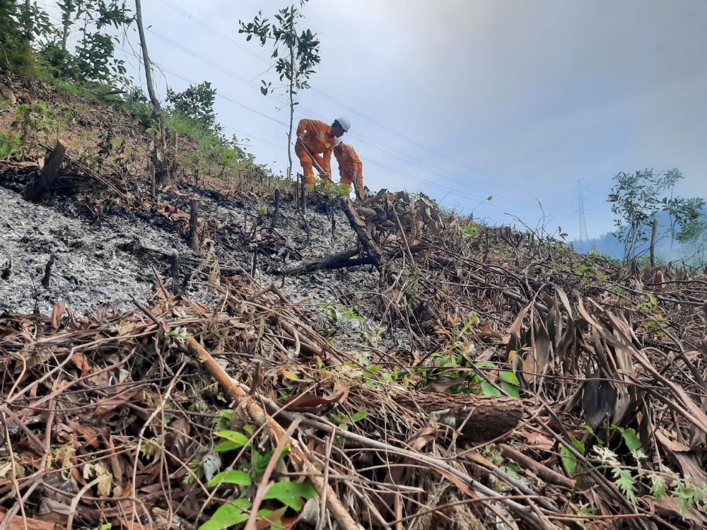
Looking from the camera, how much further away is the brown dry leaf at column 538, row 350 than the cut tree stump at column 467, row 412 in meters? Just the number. 0.33
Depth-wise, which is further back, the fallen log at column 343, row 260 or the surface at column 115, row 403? fallen log at column 343, row 260
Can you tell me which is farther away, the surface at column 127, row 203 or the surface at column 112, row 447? surface at column 127, row 203
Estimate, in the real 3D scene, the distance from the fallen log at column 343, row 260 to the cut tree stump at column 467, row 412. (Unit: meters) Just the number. 2.43
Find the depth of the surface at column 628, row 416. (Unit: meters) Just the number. 2.00
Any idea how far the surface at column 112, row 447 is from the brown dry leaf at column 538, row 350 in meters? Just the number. 1.80
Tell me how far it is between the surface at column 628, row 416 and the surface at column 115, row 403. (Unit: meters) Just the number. 2.08
